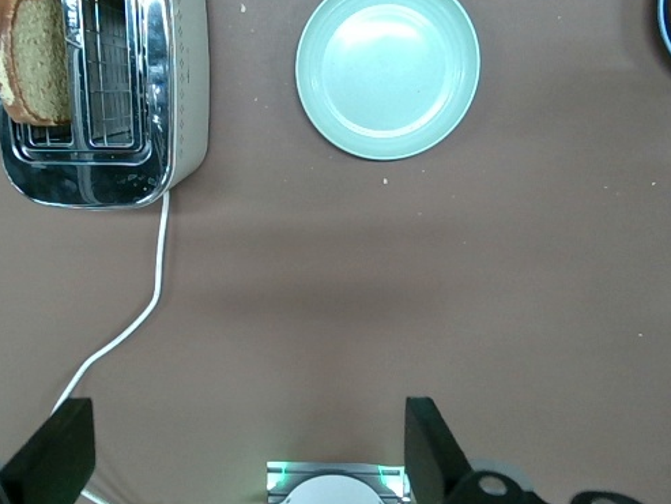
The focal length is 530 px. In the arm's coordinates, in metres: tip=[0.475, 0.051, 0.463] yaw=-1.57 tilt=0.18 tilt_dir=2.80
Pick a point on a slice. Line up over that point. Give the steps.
Slice: at (27, 32)
Spot straight below the gripper: (299, 160)
Error right in the picture ≈ -0.200 m
Error up in the picture ≈ 0.135 m
Picture right, in the arm's axes = (cos(yaw), sin(yaw)) = (cos(-1.57), sin(-1.57)) = (0.001, -1.000)
Picture up, in the arm's axes = (-sin(yaw), cos(yaw)) = (1.000, 0.001)
Move = error right × picture right + error up × picture up = -0.200 × (0.001, -1.000) + 0.135 × (1.000, 0.001) = (0.135, 0.200) m
New position = tip + move = (0.475, 0.051) + (0.135, 0.200) = (0.610, 0.251) m
Length of the move = √(0.135² + 0.200²) = 0.241 m
Already lined up (within 0.02 m)? 0.241 ≥ 0.02, so no
